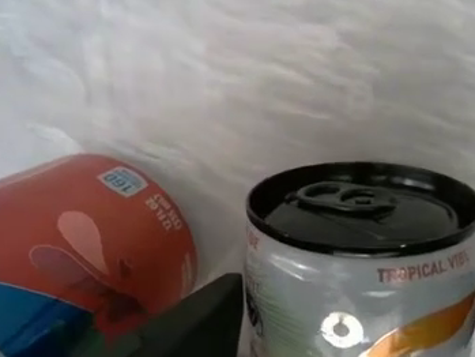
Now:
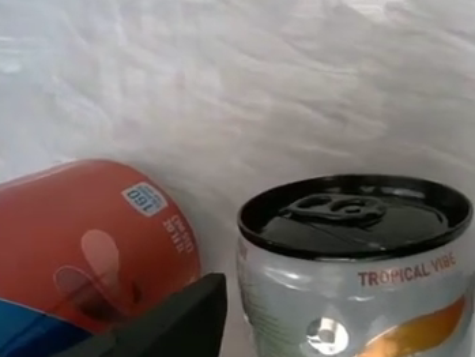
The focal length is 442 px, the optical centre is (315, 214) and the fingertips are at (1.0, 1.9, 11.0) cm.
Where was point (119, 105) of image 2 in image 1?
[105, 84]
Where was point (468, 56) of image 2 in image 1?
[460, 18]
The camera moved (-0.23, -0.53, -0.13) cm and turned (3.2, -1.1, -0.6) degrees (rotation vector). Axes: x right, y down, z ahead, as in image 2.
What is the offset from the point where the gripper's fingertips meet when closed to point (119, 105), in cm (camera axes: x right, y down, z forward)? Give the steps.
Same point in image 1: (105, 84)
Lens distortion: small
With the camera's turn undone = (105, 84) rotated by (-3.2, 1.1, 0.6) degrees = (120, 109)
Parallax in y = 109 − 105 = 4 px, too small to triangulate
Estimated depth ≈ 14.1 cm
Right of the camera = (x − centre x) × depth ÷ focal length = (119 − 315) × 14.1 ÷ 442 = -6.3 cm
Down from the camera = (y − centre y) × depth ÷ focal length = (105 − 214) × 14.1 ÷ 442 = -3.5 cm
Offset = (right, down, depth) − fingertips = (-6.3, -3.5, 14.1) − (1.0, 1.9, 11.0) = (-7.3, -5.4, 3.1) cm
Between the fingers? no
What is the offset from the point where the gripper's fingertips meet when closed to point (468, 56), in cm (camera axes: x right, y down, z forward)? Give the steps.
Same point in image 1: (460, 18)
Lens distortion: small
With the camera's turn undone = (460, 18) rotated by (-3.2, 1.1, 0.6) degrees = (468, 47)
Parallax in y = 47 − 56 = -9 px, too small to triangulate
Estimated depth ≈ 11.0 cm
Right of the camera = (x − centre x) × depth ÷ focal length = (468 − 315) × 11.0 ÷ 442 = 3.8 cm
Down from the camera = (y − centre y) × depth ÷ focal length = (56 − 214) × 11.0 ÷ 442 = -3.9 cm
Offset = (right, down, depth) − fingertips = (3.8, -3.9, 11.0) − (1.0, 1.9, 11.0) = (2.8, -5.8, 0.0) cm
Between the fingers? no
